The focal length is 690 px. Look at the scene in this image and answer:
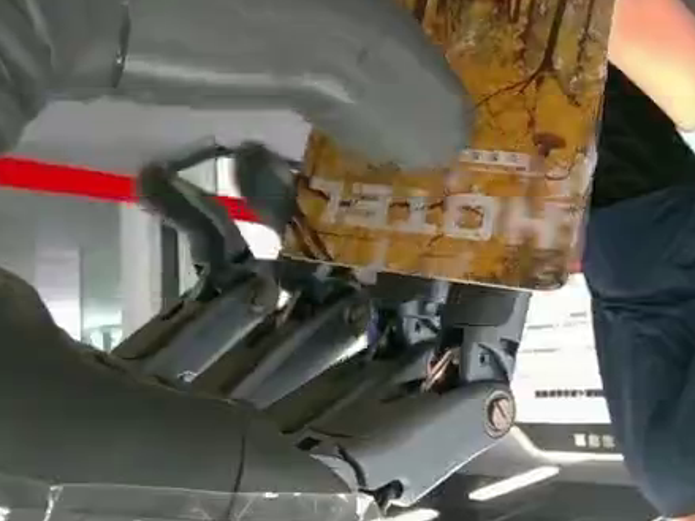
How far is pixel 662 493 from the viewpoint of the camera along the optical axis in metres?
1.288

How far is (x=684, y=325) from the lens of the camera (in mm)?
1307

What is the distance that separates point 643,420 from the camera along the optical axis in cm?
133.6

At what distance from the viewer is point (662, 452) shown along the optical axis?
51.18 inches

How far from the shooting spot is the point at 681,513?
1264 millimetres

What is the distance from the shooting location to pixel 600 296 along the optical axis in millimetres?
1393

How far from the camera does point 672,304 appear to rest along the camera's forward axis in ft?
4.327
